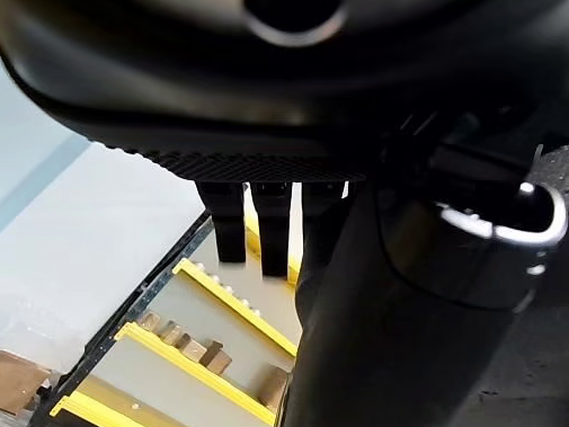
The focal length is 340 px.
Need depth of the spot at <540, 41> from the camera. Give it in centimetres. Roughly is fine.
roughly 4 centimetres
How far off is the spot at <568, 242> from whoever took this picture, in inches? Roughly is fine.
roughly 3 inches
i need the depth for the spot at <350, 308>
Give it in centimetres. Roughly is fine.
roughly 7 centimetres
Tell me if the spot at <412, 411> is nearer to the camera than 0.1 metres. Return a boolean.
true
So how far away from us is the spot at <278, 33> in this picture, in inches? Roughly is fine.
roughly 2 inches
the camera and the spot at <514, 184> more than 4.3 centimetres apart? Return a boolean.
true
